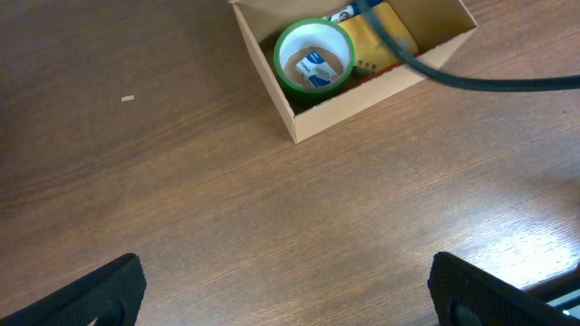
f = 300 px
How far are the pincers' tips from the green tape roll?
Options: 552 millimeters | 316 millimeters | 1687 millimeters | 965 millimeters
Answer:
316 millimeters
